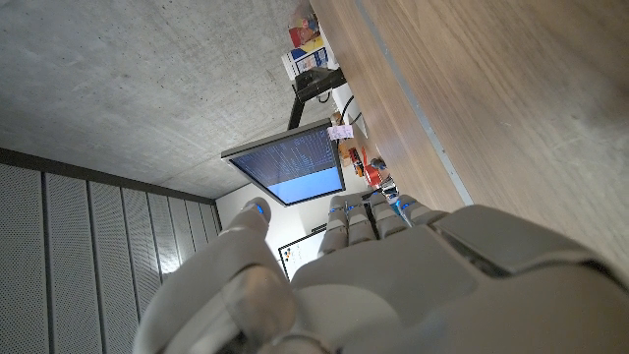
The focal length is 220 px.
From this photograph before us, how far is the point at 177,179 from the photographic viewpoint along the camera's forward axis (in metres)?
1.919

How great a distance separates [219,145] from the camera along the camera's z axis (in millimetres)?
1708

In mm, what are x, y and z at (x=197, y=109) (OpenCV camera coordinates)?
(-714, -434, 1313)

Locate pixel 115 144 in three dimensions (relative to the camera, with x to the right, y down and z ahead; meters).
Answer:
(-1.205, -0.243, 1.312)

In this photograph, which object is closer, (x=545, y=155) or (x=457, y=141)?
(x=545, y=155)

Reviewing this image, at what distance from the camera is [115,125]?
3.918 feet

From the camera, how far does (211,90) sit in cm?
122.9

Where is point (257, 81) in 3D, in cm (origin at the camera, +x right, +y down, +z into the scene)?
(-34.1, -58.2, 129.0)

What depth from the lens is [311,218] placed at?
2.479 meters

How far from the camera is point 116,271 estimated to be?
1337mm

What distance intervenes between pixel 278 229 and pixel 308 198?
55.21 inches

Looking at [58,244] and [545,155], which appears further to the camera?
[58,244]

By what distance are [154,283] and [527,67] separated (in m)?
2.011

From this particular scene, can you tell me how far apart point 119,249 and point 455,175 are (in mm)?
1867

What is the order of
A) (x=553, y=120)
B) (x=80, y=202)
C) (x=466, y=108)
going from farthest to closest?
(x=80, y=202)
(x=466, y=108)
(x=553, y=120)

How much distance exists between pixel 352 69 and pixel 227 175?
77.57 inches

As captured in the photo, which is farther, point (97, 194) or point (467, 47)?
point (97, 194)

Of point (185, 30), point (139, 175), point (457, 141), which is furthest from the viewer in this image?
point (139, 175)

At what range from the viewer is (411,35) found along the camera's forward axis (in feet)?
0.762

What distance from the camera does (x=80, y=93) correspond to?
981 millimetres

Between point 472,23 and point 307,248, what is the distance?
2.012 meters

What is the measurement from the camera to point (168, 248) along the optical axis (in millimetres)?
1753

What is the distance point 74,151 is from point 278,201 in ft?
4.005
